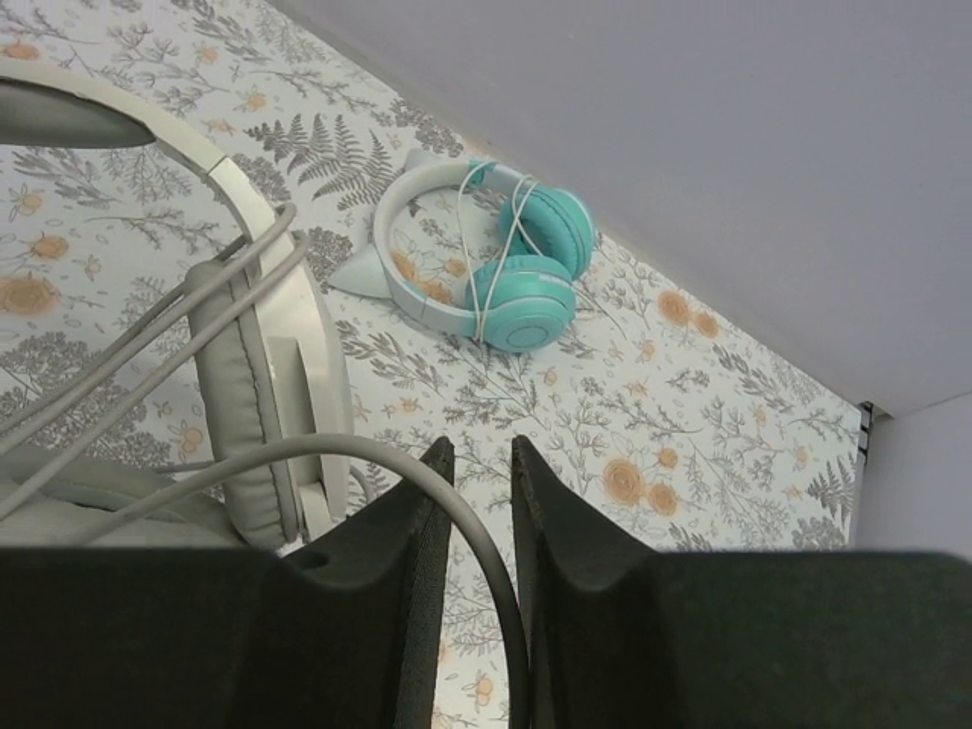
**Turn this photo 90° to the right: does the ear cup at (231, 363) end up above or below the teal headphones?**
Above

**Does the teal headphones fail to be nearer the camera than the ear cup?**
Yes

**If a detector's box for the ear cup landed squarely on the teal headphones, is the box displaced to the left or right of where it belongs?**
Right

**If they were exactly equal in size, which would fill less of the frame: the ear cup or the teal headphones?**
The teal headphones

